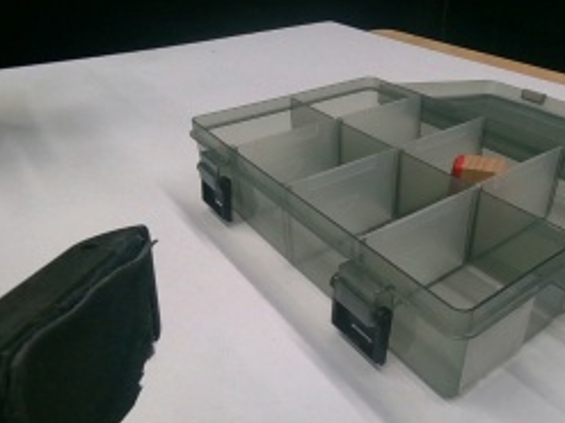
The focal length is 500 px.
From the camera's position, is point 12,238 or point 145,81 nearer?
point 12,238

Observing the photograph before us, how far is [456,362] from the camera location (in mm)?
149

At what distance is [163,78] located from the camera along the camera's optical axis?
0.489 m

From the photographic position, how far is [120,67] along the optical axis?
52.9 centimetres

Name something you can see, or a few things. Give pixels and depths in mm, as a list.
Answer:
- block [476, 168]: 218 mm

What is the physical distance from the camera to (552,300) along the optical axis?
0.171m

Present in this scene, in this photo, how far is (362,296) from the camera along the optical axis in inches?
6.40

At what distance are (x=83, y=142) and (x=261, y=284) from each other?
20.9 centimetres

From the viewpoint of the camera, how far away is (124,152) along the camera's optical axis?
1.146 ft

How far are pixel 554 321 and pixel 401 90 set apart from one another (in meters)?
0.174

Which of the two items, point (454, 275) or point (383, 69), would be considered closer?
point (454, 275)

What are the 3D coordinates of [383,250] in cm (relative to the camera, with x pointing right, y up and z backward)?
(3.7, -1.4, -17.9)

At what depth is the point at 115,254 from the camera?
0.266 ft

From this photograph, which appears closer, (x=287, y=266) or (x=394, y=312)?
(x=394, y=312)

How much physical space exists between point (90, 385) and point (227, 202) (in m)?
0.180

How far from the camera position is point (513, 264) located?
0.623 ft

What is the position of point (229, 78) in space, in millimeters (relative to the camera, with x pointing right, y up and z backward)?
(-48, 126, -482)

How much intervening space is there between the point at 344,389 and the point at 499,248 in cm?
8.5
